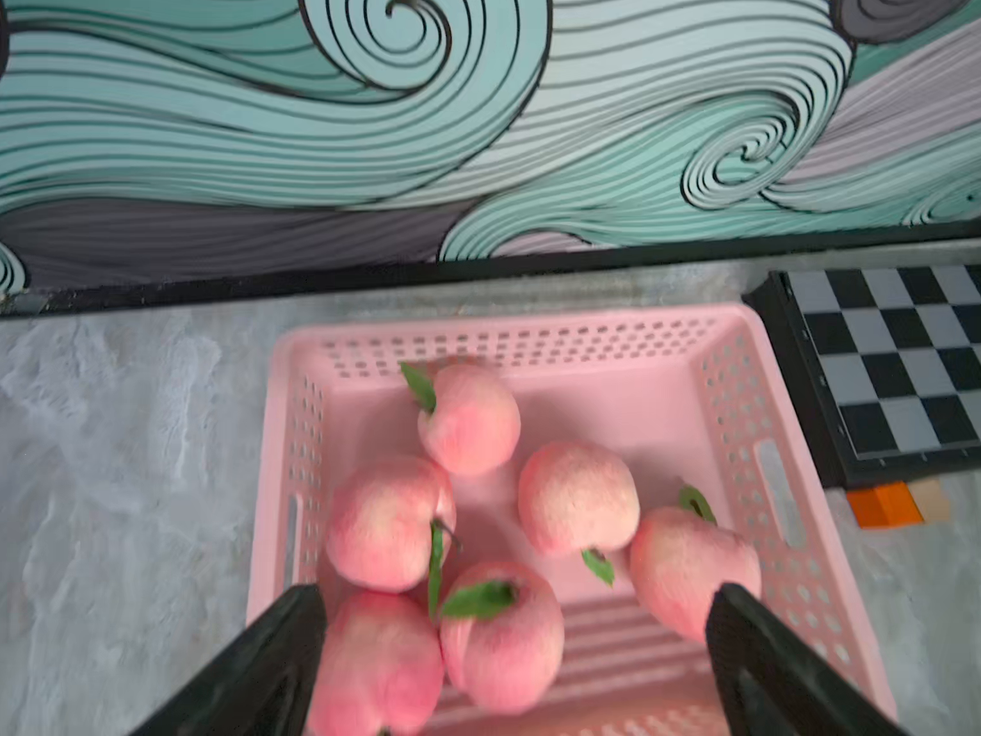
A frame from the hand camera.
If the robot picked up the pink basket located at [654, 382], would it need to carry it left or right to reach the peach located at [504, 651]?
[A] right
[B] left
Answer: [B]
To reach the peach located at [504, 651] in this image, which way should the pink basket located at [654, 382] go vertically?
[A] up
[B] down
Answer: [B]
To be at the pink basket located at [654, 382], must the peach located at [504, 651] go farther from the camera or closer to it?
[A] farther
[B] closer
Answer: [A]
